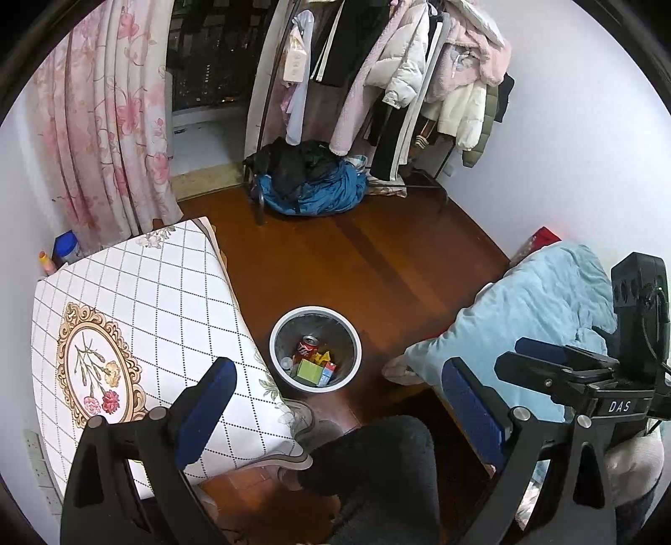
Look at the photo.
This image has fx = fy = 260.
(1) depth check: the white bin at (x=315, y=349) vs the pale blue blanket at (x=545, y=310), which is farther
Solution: the white bin
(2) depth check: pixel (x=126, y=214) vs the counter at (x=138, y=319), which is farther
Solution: pixel (x=126, y=214)
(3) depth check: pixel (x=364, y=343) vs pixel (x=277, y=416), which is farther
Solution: pixel (x=364, y=343)
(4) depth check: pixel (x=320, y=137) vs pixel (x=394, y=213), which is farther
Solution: pixel (x=394, y=213)
